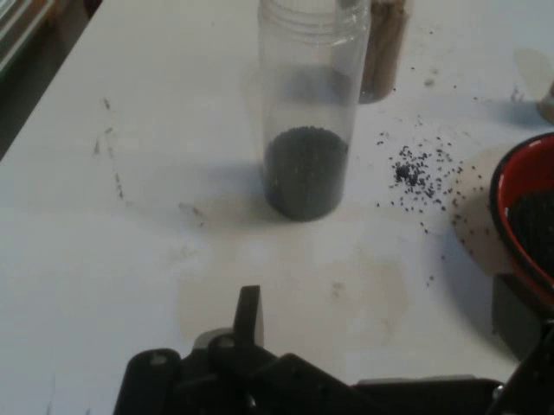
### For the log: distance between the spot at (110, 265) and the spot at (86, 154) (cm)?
It's about 11 cm.

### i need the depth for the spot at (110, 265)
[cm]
Roughly 37 cm.

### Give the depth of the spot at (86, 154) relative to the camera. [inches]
Depth: 17 in.

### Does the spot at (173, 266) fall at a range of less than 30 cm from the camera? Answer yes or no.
No.

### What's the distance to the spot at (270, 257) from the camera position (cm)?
38 cm from the camera.

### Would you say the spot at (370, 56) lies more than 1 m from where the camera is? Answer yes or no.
No.

